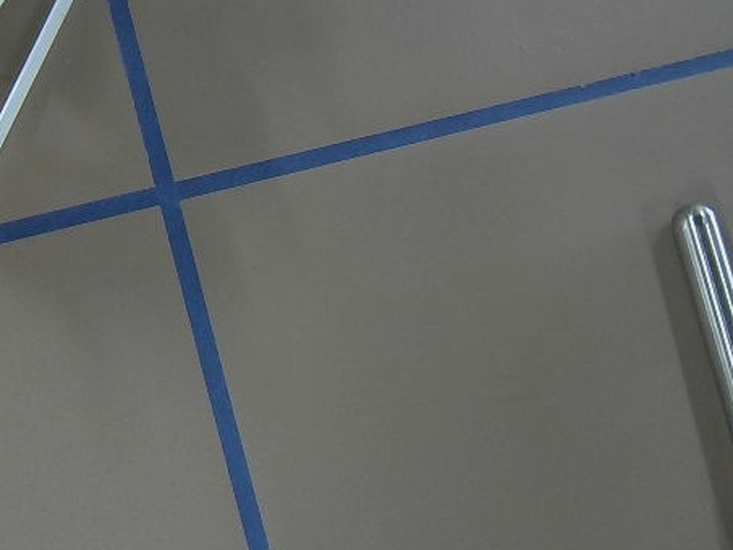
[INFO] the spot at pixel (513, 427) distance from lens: 406mm
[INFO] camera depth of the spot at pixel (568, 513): 407mm
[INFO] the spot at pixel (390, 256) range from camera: 403mm
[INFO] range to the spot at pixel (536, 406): 407mm
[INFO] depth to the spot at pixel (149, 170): 395mm
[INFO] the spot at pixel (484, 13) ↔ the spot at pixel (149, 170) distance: 200mm
